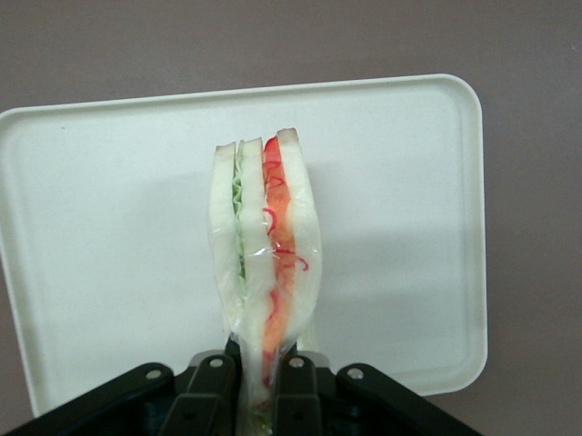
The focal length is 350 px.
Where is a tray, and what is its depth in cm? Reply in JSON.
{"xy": [110, 227], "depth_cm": 27.7}
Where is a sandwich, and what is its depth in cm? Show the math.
Position in the image: (264, 246)
Edges: (218, 289), (321, 275)
Span in pixels = sqrt((321 - 218)^2 + (289 - 275)^2) = 104 px
Real span ≈ 4.0 cm
Distance = focal length * real span / span in pixels = 350 * 4.0 / 104 = 13.5 cm
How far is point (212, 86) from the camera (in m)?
0.271
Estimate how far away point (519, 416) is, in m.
0.323
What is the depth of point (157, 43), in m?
0.265
